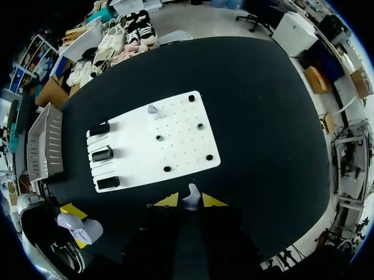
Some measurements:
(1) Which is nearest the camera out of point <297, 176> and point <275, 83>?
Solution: Point <297, 176> is closer to the camera.
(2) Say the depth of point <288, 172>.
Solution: 22.4 cm or so.
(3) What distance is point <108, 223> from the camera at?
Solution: Close to 23.0 cm.
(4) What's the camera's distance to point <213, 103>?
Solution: About 25.4 cm.
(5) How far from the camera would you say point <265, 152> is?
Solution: It's about 23.4 cm away.
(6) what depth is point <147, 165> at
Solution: 23.8 cm or so.
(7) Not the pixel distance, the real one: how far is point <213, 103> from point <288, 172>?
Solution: About 24.4 cm.
